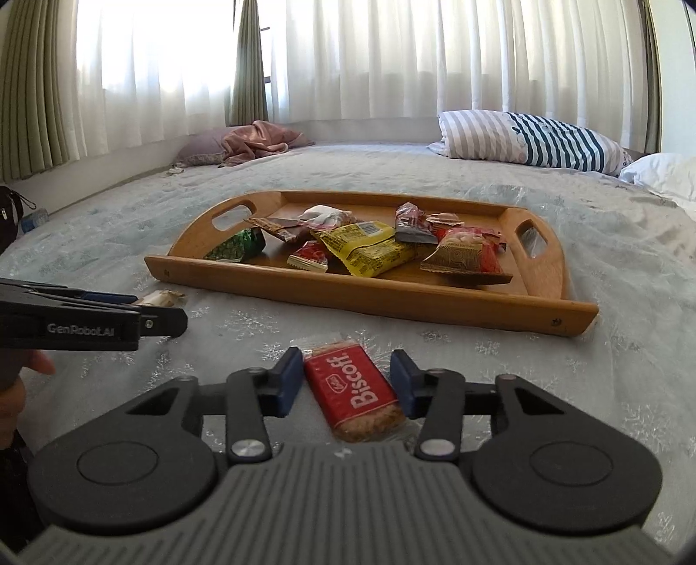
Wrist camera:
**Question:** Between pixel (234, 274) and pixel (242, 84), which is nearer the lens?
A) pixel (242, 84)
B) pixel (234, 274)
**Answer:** B

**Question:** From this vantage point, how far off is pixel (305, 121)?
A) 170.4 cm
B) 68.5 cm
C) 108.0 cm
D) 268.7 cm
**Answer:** A

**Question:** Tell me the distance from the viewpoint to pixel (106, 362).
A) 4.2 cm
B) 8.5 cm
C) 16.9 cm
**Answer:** C

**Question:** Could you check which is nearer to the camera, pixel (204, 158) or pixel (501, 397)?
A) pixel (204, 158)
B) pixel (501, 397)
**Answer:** B

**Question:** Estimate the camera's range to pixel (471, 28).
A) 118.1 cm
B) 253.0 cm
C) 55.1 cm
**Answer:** A

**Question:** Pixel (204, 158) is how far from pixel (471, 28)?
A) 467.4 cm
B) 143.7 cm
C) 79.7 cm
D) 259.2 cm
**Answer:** B

